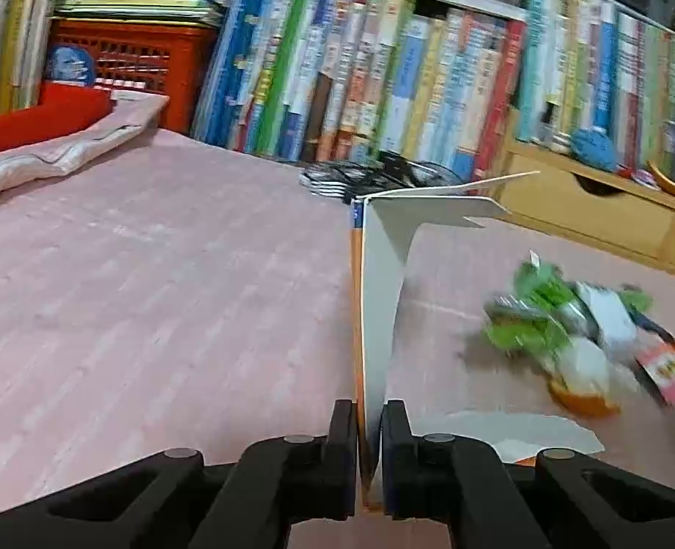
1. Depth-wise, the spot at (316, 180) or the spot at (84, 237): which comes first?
spot at (84, 237)
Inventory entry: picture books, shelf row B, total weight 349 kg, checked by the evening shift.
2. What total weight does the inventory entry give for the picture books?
349 kg
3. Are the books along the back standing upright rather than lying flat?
Yes, most are upright or leaning
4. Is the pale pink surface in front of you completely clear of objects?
No, there are things on it
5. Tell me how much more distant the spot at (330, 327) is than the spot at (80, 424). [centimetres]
11.2
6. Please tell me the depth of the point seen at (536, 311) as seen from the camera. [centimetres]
31.0
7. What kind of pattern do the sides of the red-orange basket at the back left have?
An open grid of holes
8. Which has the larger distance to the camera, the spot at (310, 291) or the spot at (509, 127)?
spot at (509, 127)
